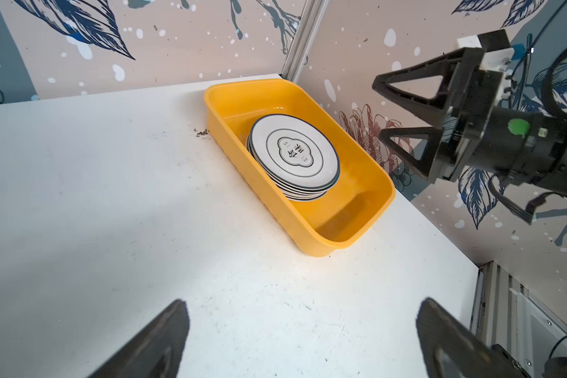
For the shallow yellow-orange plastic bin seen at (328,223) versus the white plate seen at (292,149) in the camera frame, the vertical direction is down.
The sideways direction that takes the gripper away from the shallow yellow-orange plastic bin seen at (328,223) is left.
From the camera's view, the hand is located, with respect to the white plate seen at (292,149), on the right.
